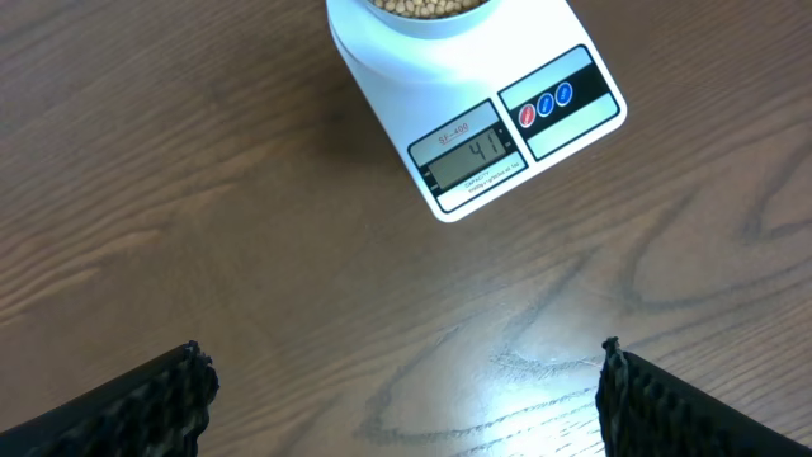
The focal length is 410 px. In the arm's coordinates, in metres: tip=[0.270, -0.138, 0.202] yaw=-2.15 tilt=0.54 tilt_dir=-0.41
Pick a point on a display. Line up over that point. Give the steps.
Display: at (480, 151)
Where the gripper would land: (434, 296)
Error right in the image ≈ 0.032 m
Error up in the image ≈ 0.101 m
Image right, in the arm's axes = (cos(yaw), sin(yaw)) = (cos(-2.15), sin(-2.15)) = (-0.547, -0.837)
Image up, in the arm's axes = (-sin(yaw), cos(yaw)) = (0.837, -0.547)
Move = error right × image right + error up × image up = 0.032 × (-0.547, -0.837) + 0.101 × (0.837, -0.547) = (0.067, -0.082) m
Target = tip + move = (0.270, -0.138) + (0.067, -0.082) = (0.337, -0.220) m
Distance to move = √(0.067² + (-0.082)²) = 0.106 m
Lined up already (within 0.02 m)? 0.106 ≥ 0.02, so no
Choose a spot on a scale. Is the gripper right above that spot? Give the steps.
Scale: at (489, 88)
Where the gripper would land: (434, 296)
Error right in the image ≈ 0.037 m
Error up in the image ≈ 0.144 m
Image right, in the arm's axes = (cos(yaw), sin(yaw)) = (cos(-2.15), sin(-2.15)) = (-0.547, -0.837)
Image up, in the arm's axes = (-sin(yaw), cos(yaw)) = (0.837, -0.547)
Move = error right × image right + error up × image up = 0.037 × (-0.547, -0.837) + 0.144 × (0.837, -0.547) = (0.100, -0.110) m
Target = tip + move = (0.270, -0.138) + (0.100, -0.110) = (0.370, -0.248) m
Distance to move = √(0.100² + (-0.110)²) = 0.149 m
Lined up (within 0.02 m)? 0.149 ≥ 0.02, so no
